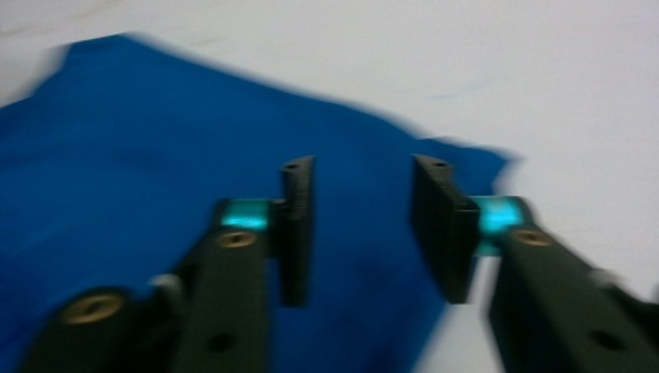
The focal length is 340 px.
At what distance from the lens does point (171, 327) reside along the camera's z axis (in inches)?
2.45

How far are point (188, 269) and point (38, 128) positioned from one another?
254 mm

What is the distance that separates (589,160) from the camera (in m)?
0.174

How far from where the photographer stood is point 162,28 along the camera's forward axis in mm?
321

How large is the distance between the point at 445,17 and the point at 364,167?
0.175 meters

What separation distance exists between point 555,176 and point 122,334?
0.629 ft

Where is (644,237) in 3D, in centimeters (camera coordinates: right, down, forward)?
(13.8, 2.2, 14.7)

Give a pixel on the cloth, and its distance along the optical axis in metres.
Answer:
(157, 156), 0.210 metres

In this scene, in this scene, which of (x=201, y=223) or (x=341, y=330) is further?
(x=201, y=223)

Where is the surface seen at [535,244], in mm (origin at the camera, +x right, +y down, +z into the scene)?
(44, 12, 70)

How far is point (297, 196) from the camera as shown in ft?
0.300

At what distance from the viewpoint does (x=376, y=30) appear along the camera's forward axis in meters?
0.270

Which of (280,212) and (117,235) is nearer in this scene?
(280,212)

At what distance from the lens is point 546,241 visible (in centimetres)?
7.2

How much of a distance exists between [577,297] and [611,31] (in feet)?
0.903

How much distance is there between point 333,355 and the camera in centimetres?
12.9

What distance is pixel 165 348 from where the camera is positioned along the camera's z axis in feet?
0.198

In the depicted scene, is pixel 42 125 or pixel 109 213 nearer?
pixel 109 213
